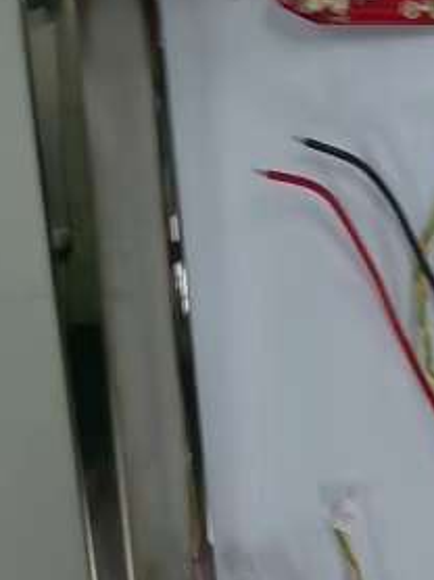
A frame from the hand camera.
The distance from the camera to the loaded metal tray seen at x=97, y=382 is 0.182 m.
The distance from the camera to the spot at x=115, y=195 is 0.184 m.
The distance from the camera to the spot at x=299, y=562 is 0.220 m.
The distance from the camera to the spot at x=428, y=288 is 0.198 m.
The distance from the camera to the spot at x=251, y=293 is 0.205 m.
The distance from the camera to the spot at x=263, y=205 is 0.200 m.
